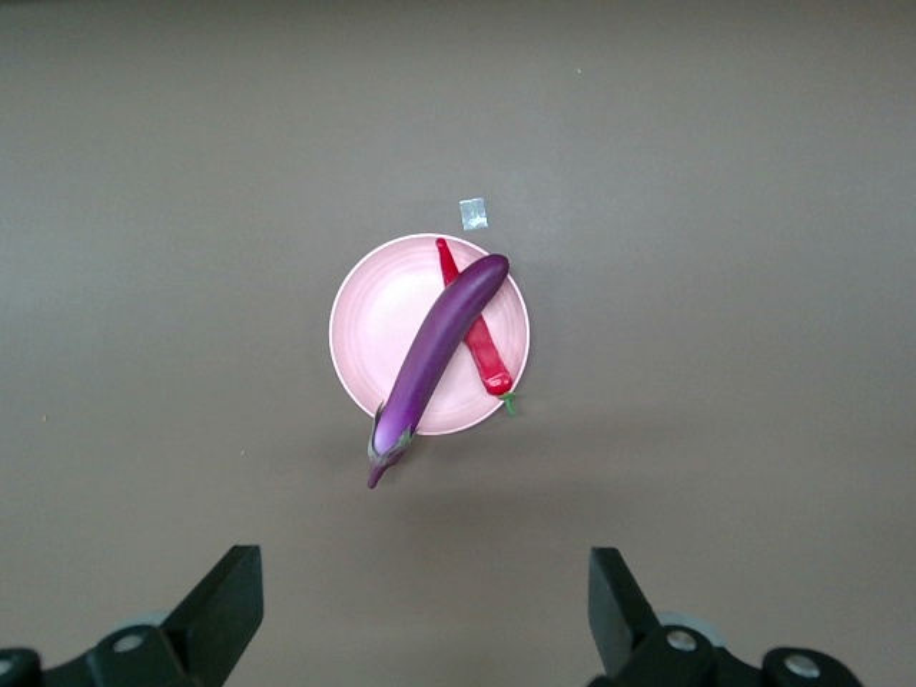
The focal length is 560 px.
Q: Which way is the pink plate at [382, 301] from the gripper, left or right?
A: left
Q: fingertips to the pink plate, forward component along the tool axis only? I need it in metres.
A: 0.407
Q: If the hand keeps moving straight where it points, how far until the fingertips are level with the red chili pepper? I need it in metres.
A: 0.368
Q: Move the jaws to point at the purple eggplant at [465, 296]: how far each way? I need it in metres.
A: right by 0.013, then up by 0.080
Q: Along the gripper's pointing direction, how far is the fingertip plane from the purple eggplant? I need it in metres.
A: 0.356
